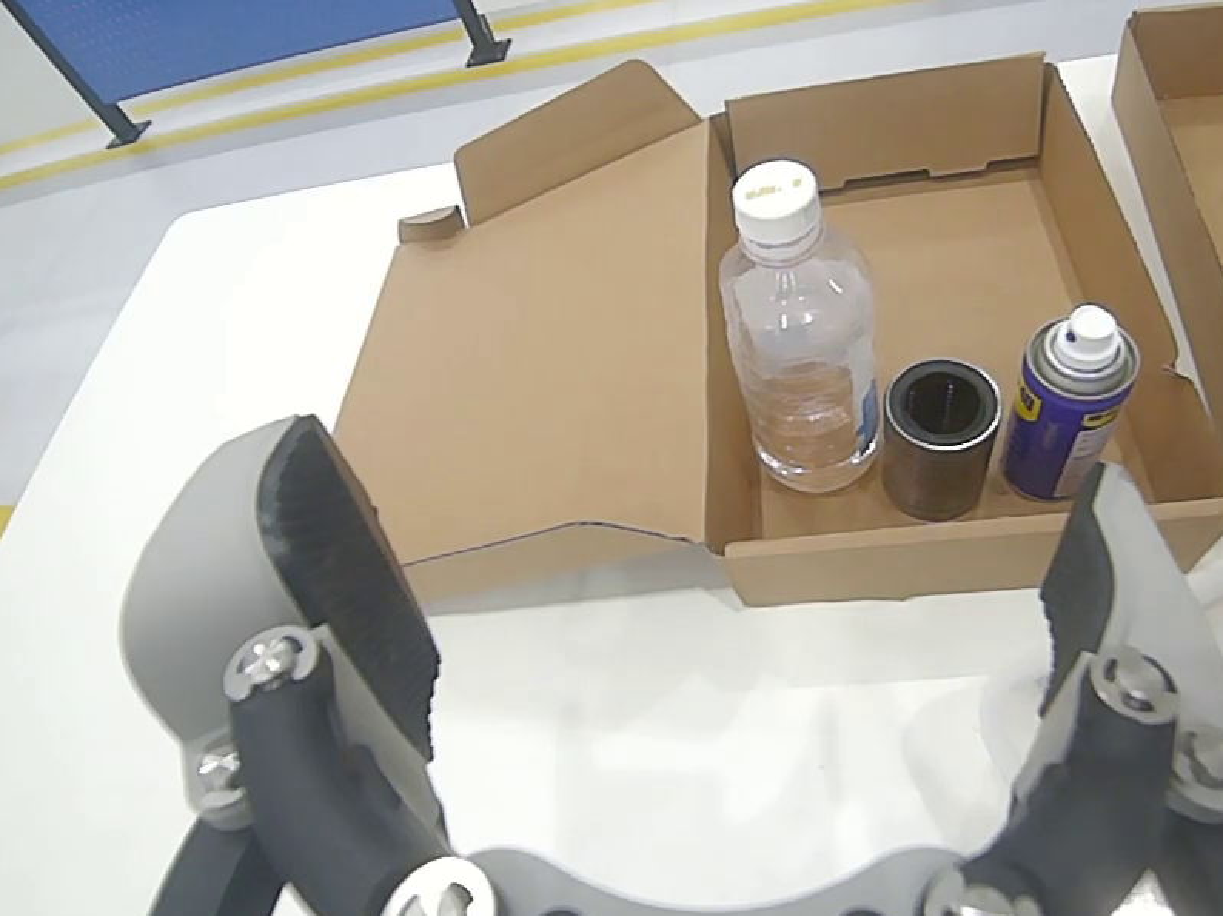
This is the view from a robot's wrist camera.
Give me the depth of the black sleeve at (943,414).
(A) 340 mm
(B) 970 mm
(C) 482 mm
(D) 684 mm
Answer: A
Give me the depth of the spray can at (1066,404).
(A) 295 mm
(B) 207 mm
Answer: A
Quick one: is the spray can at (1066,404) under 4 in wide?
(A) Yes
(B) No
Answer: A
